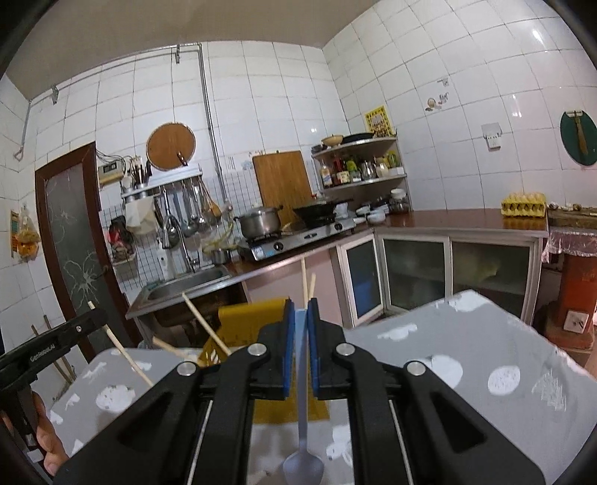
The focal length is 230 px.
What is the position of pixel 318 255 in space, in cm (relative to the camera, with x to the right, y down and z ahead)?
(10.6, 6.1, 133.3)

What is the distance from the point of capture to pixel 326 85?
6.337ft

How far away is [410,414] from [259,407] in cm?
27.1

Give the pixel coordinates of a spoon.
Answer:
(303,440)

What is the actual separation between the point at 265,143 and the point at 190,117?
0.641 metres

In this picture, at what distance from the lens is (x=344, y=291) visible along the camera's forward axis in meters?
1.401

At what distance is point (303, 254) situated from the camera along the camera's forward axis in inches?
47.87

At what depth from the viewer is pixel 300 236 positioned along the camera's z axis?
129.2 centimetres

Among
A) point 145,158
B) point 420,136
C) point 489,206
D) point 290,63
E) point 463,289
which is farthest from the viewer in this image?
point 290,63

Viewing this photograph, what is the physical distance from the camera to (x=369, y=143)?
5.437 ft

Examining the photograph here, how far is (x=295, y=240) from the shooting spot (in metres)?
1.273

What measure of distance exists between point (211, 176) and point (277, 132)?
66.0 cm

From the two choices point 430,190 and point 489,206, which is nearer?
point 489,206

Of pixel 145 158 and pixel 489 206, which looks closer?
pixel 489 206

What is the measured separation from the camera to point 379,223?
4.993ft

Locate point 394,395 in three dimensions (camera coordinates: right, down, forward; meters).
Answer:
(0.033, 0.052, 0.062)

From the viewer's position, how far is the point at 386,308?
154.9cm

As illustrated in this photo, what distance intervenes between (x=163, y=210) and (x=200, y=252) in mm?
385
